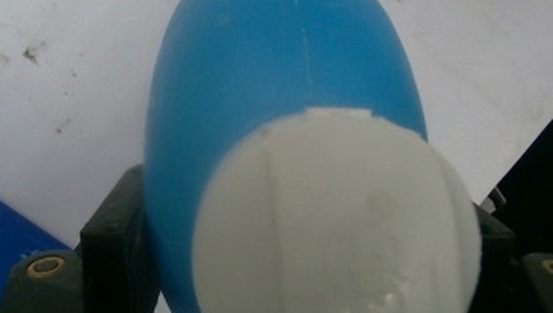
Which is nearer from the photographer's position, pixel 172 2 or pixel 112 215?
pixel 112 215

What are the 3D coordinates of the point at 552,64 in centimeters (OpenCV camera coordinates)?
(16.3, -5.5, 25.6)

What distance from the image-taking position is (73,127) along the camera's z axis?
0.703ft

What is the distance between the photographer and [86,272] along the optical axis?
6.8cm

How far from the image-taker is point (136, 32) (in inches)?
8.44

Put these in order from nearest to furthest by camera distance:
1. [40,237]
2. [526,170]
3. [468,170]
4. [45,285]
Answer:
[45,285], [40,237], [468,170], [526,170]

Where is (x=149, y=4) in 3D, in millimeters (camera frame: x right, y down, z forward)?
(-69, -82, 214)

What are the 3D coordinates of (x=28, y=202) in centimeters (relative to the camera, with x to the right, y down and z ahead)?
(-14.0, 2.6, 21.5)

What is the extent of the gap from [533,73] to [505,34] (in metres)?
0.03

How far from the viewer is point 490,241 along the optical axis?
0.07 metres

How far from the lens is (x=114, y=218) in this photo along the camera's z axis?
73mm

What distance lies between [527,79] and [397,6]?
0.09m

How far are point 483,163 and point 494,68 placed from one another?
5.7 centimetres

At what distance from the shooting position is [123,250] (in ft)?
0.23

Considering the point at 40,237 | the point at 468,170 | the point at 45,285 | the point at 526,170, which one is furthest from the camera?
the point at 526,170

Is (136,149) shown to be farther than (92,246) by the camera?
Yes

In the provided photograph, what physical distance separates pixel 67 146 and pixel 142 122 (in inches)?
1.72

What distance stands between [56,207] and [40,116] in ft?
0.17

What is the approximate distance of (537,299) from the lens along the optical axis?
0.06 meters

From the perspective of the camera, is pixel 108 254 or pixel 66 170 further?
pixel 66 170

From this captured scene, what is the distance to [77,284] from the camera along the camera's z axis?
6.3cm

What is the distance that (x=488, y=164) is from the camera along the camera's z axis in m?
0.26

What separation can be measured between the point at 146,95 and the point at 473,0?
0.19 metres
